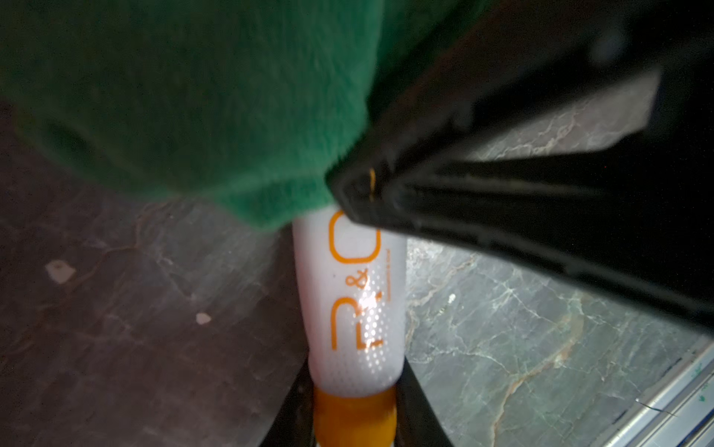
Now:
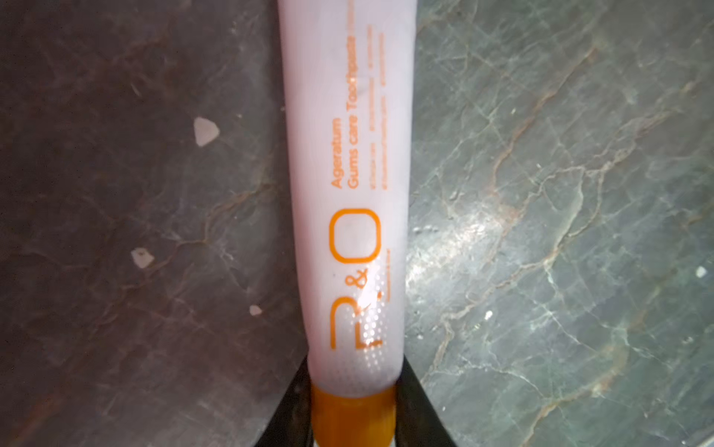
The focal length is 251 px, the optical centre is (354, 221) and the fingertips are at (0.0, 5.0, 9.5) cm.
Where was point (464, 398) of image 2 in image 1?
[435, 385]
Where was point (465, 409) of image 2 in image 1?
[437, 396]
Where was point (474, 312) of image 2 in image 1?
[437, 296]
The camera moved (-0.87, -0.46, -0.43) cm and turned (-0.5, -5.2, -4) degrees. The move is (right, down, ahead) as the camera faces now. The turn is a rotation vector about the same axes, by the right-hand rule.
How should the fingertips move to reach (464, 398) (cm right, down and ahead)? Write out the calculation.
In image 1: (435, 385)
Lens distortion: small
Corrected for the turn = (435, 385) rotated by (0.5, 5.2, 4) degrees = (448, 393)
Disparity in x = 448 - 464 = -16 px
Pixels from centre = 448 - 354 = 94 px
Depth = (focal length * move right - pixels from centre * move ahead) / disparity = (251 * (-0.87) - 94 * (-0.43)) / (-16) = (-218.37 - (-40.42)) / (-16) = -177.95 / (-16) = 11.1 cm
Right of the camera ≈ 4.9 cm
Down from the camera ≈ 7.3 cm
Offset = (right, down, depth) - fingertips = (4.9, 7.3, 11.1) - (0.0, 5.0, 9.5) = (4.9, 2.3, 1.6) cm
Would closing now pinch that exact spot? no
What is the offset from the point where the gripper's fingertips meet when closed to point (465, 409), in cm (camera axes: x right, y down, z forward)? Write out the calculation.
In image 1: (437, 396)
Lens distortion: small
Corrected for the turn = (437, 396) rotated by (0.5, 5.2, 4) degrees = (450, 405)
Disparity in x = 450 - 465 = -15 px
Pixels from centre = 450 - 354 = 96 px
Depth = (focal length * move right - pixels from centre * move ahead) / disparity = (251 * (-0.87) - 96 * (-0.43)) / (-15) = (-218.37 - (-41.28)) / (-15) = -177.09 / (-15) = 11.8 cm
Right of the camera ≈ 5.2 cm
Down from the camera ≈ 8.3 cm
Offset = (right, down, depth) - fingertips = (5.2, 8.3, 11.8) - (0.0, 5.0, 9.5) = (5.2, 3.3, 2.3) cm
Would closing now pinch that exact spot? no
